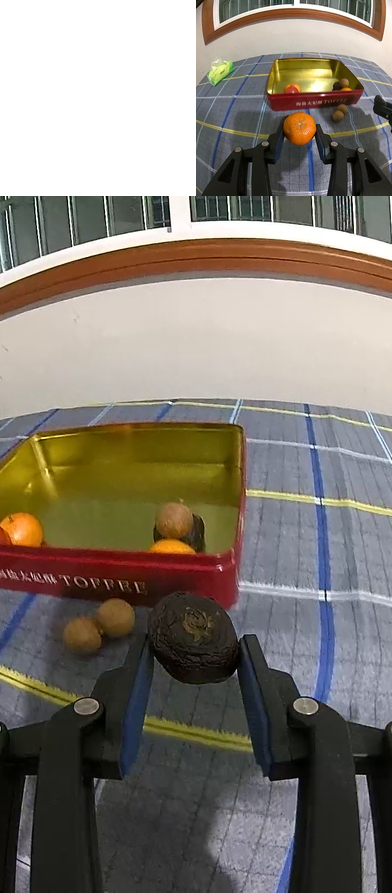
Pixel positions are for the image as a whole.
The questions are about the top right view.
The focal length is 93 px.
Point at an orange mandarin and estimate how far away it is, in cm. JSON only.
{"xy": [299, 130], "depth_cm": 9.7}
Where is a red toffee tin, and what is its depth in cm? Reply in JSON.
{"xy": [314, 102], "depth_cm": 19.9}
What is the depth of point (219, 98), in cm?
23.1
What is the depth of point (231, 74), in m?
0.332
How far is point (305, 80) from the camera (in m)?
0.286
